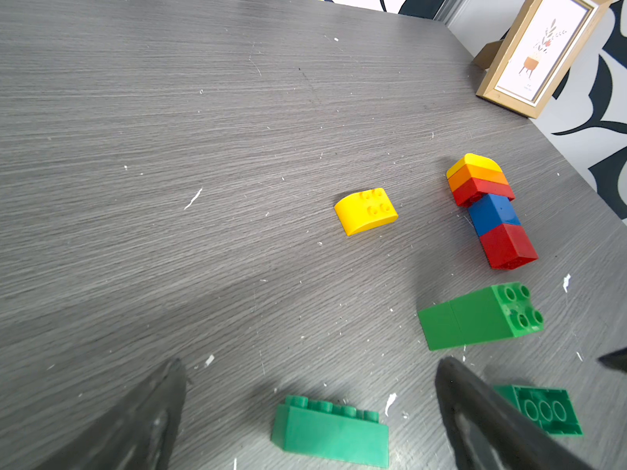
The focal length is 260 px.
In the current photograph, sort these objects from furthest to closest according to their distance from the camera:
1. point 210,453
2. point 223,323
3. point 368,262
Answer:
point 368,262 → point 223,323 → point 210,453

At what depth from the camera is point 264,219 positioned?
0.23 metres

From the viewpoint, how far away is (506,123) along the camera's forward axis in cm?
51.5

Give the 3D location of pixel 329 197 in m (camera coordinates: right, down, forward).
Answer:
(0.017, -0.037, 0.268)

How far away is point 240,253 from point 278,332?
0.210ft

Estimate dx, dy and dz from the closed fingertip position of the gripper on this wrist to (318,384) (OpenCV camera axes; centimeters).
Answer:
(0.6, 5.1, 9.2)

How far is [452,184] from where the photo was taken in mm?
344

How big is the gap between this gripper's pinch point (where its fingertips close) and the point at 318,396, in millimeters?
105

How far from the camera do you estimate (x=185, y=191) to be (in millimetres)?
215

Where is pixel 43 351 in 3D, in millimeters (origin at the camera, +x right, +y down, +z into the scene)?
(-150, 60, 144)

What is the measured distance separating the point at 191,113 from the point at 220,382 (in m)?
0.23

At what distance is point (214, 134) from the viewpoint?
25.2 centimetres

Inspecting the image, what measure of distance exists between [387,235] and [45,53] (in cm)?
35.6

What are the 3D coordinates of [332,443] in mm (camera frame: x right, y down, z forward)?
(10, 106, 147)

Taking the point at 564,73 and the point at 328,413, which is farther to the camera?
the point at 564,73

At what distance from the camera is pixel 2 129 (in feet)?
0.61

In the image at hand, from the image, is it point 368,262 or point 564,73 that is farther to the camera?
point 564,73

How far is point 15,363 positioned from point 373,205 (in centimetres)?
26.3

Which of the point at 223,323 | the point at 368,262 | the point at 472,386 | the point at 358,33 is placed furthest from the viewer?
the point at 358,33

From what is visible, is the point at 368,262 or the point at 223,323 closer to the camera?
the point at 223,323

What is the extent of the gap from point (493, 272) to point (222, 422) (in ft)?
0.99

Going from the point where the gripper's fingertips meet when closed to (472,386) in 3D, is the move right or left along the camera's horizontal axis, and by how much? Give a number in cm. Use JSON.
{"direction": "right", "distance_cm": 4.9}

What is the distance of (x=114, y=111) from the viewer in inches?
8.82

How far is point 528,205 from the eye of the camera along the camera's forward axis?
400 mm

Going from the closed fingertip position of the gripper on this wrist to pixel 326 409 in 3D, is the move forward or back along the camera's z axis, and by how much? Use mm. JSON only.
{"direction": "forward", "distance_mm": 58}

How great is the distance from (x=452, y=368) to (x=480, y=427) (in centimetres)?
1.7

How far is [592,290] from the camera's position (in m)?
0.36
